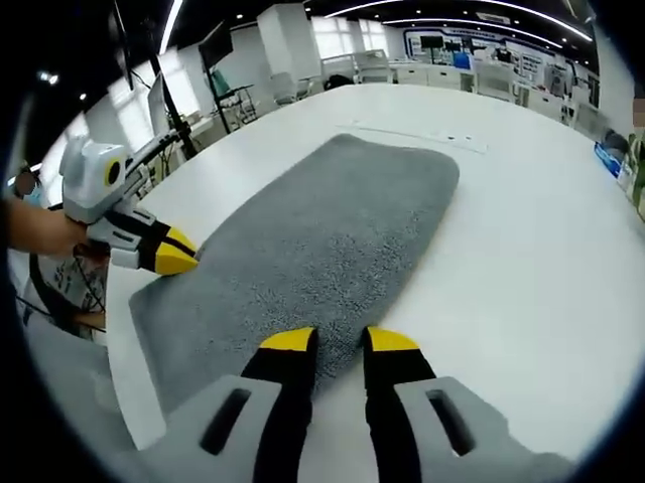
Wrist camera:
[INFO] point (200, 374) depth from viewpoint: 10.3cm.
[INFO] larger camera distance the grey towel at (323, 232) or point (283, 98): Point (283, 98).
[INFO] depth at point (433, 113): 38.9cm.
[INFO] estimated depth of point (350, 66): 211.9cm.
